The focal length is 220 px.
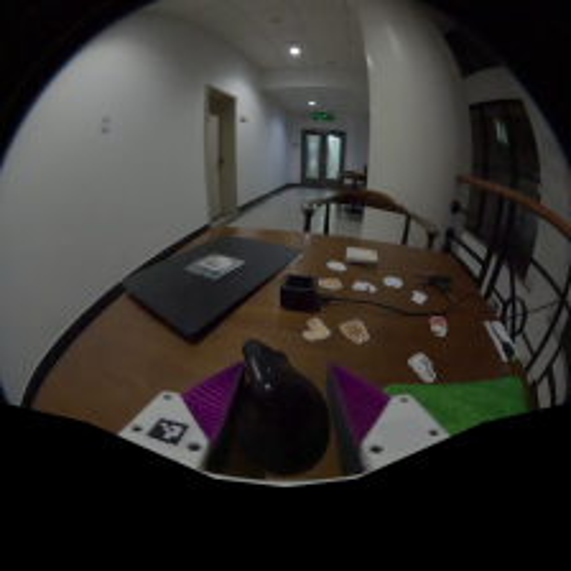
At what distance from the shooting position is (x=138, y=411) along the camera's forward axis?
0.515 ft

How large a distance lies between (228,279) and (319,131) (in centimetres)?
667.2

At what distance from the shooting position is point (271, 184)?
495.7cm

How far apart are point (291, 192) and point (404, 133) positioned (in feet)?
16.400

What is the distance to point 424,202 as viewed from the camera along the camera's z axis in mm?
1134

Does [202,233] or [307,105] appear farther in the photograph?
[307,105]

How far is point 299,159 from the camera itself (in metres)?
5.854

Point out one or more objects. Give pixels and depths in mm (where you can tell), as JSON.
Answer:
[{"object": "paper", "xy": [217, 263], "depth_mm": 401}, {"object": "wooden bench", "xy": [128, 345], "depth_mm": 231}, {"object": "green sheet", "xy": [472, 398]}, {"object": "dark mat", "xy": [215, 281], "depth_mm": 348}, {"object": "black mouse", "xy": [274, 409]}]

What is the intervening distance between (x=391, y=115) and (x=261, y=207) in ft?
10.760

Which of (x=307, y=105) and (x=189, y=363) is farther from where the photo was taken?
(x=307, y=105)

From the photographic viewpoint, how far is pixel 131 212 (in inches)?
59.43

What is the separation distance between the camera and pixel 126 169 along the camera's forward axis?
4.210ft

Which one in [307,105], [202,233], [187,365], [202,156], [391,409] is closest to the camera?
[391,409]

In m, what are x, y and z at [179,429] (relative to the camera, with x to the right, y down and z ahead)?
(-0.048, 0.066, 0.076)

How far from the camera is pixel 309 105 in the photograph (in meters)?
4.360

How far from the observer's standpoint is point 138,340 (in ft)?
0.793

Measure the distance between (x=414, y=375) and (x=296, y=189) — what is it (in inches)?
258.94

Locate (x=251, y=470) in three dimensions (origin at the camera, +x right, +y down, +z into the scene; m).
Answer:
(-0.029, 0.153, 0.133)
